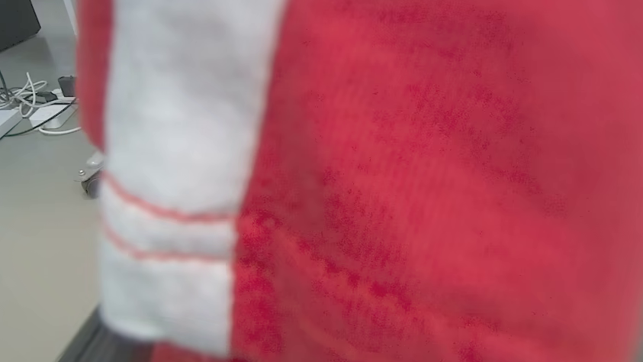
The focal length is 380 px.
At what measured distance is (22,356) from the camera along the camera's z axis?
0.51 meters

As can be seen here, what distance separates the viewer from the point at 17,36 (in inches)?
64.95

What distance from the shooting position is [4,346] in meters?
0.52

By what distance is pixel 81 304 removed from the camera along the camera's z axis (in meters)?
0.59

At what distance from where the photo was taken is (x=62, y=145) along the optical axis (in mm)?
976

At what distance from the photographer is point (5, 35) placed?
156.9cm

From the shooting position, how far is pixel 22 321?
0.56 meters

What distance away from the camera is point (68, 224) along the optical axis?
0.74 metres
